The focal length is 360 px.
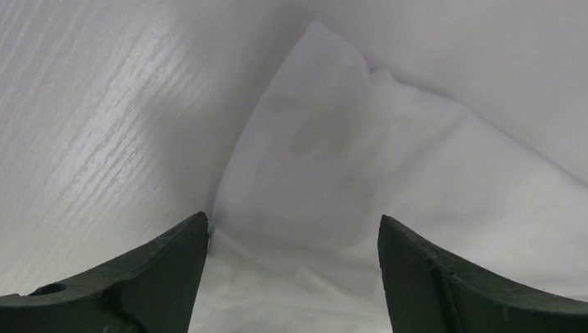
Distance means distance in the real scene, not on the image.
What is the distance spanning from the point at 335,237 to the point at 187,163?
75 millimetres

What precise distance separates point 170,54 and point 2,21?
54 millimetres

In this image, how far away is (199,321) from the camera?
167mm

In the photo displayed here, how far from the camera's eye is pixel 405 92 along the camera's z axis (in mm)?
155

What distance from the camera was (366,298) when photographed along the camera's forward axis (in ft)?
0.59

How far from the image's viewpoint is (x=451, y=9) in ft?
0.49

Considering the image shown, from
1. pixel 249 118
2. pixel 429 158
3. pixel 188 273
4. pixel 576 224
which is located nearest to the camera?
pixel 188 273

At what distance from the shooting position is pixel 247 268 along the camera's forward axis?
0.16m

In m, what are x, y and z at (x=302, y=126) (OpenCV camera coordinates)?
(0.004, -0.017, 0.151)

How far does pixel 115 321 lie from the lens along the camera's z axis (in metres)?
0.07

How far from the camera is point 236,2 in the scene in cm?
13.3

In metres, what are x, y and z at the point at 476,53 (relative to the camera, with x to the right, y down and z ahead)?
(0.079, -0.049, 0.157)

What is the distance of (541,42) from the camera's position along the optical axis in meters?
0.16

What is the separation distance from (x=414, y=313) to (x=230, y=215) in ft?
0.28

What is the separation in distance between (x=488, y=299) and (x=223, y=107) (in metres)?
0.11

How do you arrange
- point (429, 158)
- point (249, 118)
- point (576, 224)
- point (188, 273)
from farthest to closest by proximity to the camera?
point (576, 224), point (429, 158), point (249, 118), point (188, 273)

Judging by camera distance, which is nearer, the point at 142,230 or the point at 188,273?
the point at 188,273

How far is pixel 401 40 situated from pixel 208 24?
0.254ft

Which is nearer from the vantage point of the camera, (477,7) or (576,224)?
(477,7)

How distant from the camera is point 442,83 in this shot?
157mm

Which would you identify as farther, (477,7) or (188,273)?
(477,7)

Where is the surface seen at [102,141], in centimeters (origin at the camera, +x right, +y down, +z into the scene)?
(-7.4, -0.9, 13.7)

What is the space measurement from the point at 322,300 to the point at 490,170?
10.5cm
